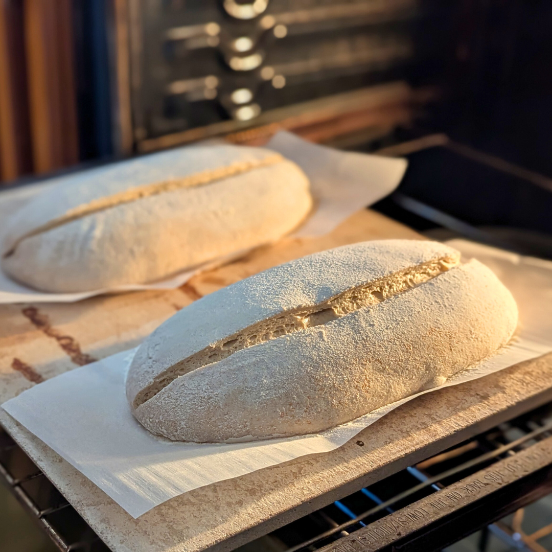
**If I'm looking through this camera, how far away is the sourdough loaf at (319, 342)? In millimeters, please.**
638 mm

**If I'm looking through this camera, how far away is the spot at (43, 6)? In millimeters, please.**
954 mm

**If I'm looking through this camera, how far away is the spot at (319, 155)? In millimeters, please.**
947 mm

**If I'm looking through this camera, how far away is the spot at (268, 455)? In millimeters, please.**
615 mm

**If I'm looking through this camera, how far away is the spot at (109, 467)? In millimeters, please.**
604 mm

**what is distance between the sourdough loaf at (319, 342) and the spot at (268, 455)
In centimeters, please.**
7.5 cm

